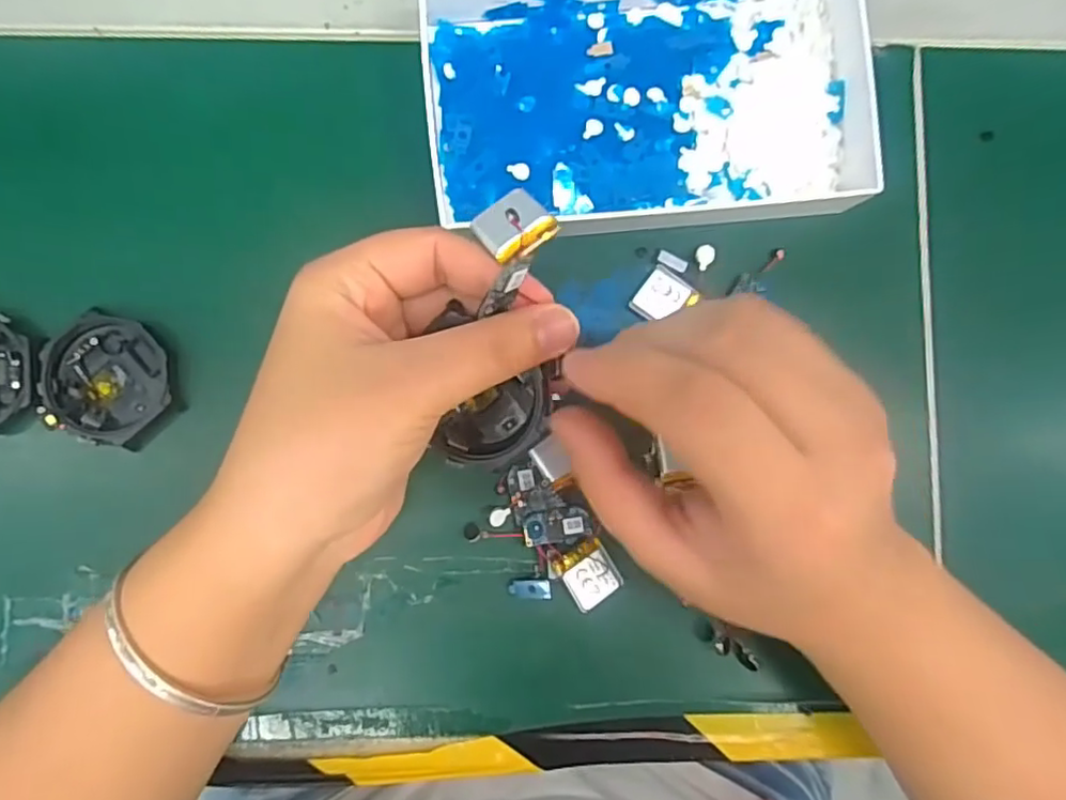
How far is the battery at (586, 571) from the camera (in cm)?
26.5
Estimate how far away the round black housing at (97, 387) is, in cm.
26.3
